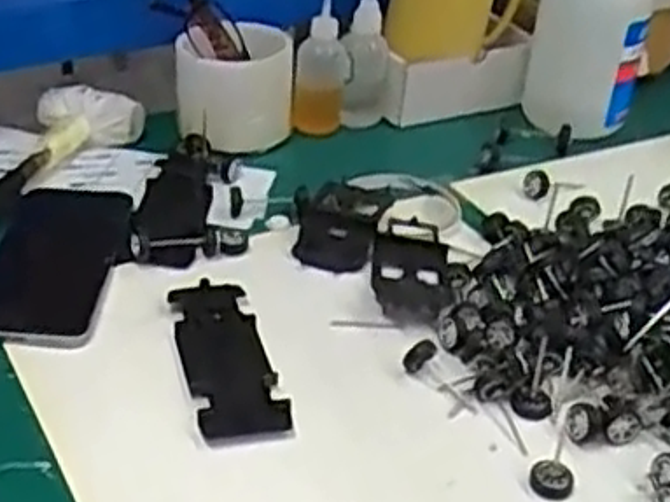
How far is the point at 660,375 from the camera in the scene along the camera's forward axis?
578 mm

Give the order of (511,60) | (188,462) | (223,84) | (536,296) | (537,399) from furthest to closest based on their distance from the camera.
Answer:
(511,60), (223,84), (536,296), (537,399), (188,462)

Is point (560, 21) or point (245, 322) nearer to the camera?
point (245, 322)

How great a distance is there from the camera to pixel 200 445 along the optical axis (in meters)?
0.530

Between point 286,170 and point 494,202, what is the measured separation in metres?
0.153

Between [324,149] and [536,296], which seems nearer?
[536,296]

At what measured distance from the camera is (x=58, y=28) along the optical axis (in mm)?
784

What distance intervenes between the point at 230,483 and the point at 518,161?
0.395 metres

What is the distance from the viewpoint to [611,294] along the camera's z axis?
624 millimetres

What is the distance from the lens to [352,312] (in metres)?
0.639

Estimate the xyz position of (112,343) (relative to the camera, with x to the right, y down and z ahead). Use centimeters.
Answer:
(-12.5, 5.2, 59.1)

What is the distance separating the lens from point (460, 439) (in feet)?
1.807

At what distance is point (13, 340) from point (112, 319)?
58 millimetres

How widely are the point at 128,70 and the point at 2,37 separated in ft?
1.565

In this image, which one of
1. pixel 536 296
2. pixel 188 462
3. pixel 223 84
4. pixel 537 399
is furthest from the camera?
pixel 223 84

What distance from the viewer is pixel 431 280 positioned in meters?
0.659

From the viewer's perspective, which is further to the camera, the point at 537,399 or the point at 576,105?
the point at 576,105

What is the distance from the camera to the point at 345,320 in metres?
0.629

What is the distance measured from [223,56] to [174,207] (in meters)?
0.152

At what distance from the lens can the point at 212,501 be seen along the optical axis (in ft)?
1.632

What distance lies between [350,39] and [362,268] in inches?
8.87

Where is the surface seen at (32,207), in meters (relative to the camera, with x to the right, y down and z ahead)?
(-0.202, -0.029, 0.695)

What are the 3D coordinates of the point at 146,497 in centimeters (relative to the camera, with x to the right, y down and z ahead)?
(-8.9, 11.7, 49.9)
